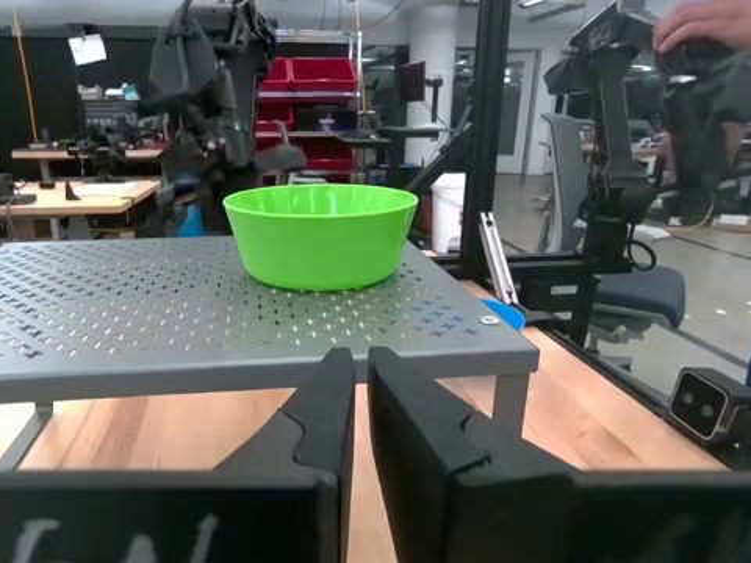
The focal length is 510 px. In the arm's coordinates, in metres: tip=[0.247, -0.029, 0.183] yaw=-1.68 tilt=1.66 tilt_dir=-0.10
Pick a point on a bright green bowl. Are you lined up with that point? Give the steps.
Bright green bowl: at (318, 232)
Where the gripper would land if lowered vertically: (356, 544)
Gap right in the image ≈ -0.011 m
Gap up in the image ≈ 0.162 m
Image right, in the arm's axes = (cos(yaw), sin(yaw)) = (cos(-1.68), sin(-1.68)) = (-0.109, -0.994)
Image up, in the arm's axes = (-sin(yaw), cos(yaw)) = (0.994, -0.109)
Move = gap right * image right + gap up * image up = -0.011 * (-0.109, -0.994) + 0.162 * (0.994, -0.109) = (0.162, -0.007) m
Goal = tip + move = (0.247, -0.029) + (0.162, -0.007) = (0.409, -0.036) m
Distance to move = sqrt(0.162^2 + (-0.007)^2) = 0.162 m
Lined up (within 0.02 m)? 0.162 >= 0.02, so no
